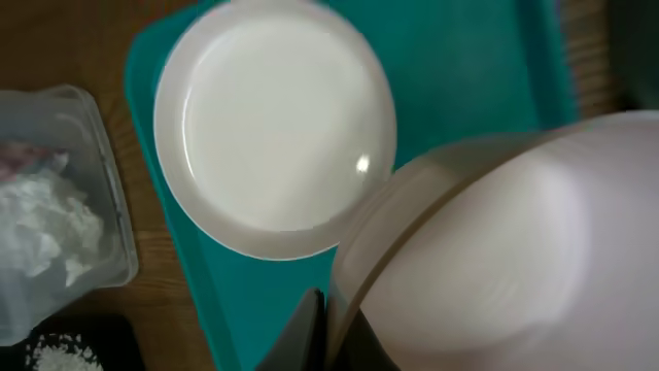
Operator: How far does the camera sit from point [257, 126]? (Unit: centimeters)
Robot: That's 25.8 cm.
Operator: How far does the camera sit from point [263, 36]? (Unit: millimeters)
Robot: Approximately 243 mm.
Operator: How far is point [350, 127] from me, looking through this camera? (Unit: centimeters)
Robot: I'd say 23.8 cm.
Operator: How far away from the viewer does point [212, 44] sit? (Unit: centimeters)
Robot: Roughly 25.0 cm.
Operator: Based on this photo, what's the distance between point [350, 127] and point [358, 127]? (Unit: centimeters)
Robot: Roughly 0.6 cm.
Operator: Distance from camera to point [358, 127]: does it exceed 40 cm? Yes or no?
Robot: no
